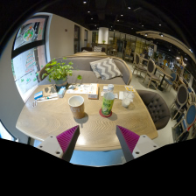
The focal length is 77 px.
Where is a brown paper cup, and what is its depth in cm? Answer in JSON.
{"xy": [77, 107], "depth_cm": 38.5}
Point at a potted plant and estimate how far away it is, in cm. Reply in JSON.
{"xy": [58, 72], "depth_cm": 57.3}
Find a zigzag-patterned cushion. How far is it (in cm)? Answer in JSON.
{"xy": [106, 68], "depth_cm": 131.8}
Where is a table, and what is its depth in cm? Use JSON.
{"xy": [52, 123], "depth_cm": 41.9}
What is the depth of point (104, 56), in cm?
149.1
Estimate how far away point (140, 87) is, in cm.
223.2
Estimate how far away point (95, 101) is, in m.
0.60
